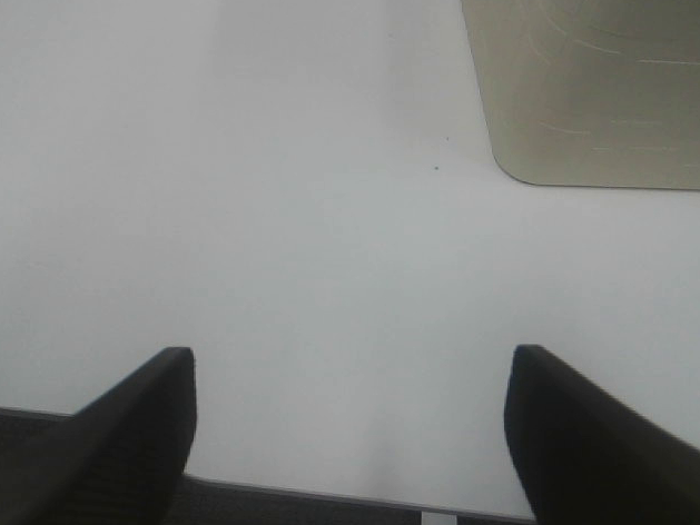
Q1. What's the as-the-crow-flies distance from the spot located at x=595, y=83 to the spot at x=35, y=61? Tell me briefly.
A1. It comes to 43.2 cm.

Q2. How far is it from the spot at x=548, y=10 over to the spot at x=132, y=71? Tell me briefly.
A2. Just about 32.7 cm.

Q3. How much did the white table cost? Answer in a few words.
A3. Can't tell from the photo.

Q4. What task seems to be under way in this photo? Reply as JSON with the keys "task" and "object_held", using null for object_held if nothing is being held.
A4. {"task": "unclear; the open gripper is over a mostly empty white surface, with a beige object near one edge of the view", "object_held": null}

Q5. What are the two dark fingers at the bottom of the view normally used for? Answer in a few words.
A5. Gripping and holding objects.

